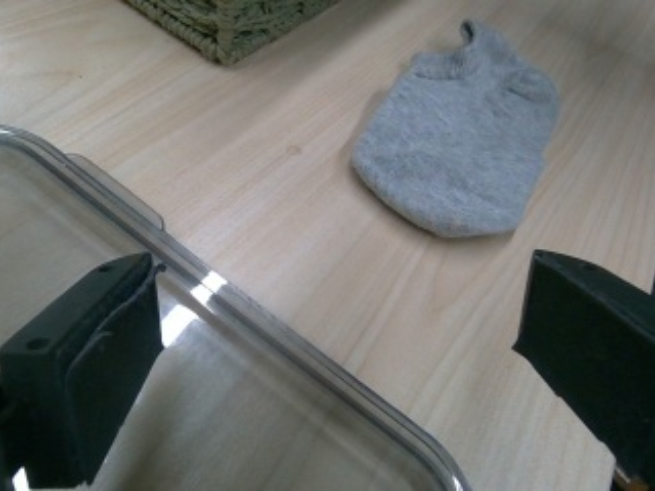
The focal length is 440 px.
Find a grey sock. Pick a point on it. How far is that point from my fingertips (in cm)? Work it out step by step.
Where the fingertips would meet: pixel (337, 270), depth ≈ 11.2 cm
Grey sock: pixel (451, 142), depth ≈ 20.5 cm
Forward = object depth - fingertip depth = 20.5 - 11.2 = 9.3 cm
Right of the fingertips ≈ 6.2 cm
Down from the fingertips ≈ -5.4 cm
Total distance = √(forward² + right² + down²) = √(9.3² + 6.2² + (-5.4)²) = 12.4 cm
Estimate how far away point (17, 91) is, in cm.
16.3
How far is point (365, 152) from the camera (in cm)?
18.2
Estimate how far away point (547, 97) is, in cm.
23.9
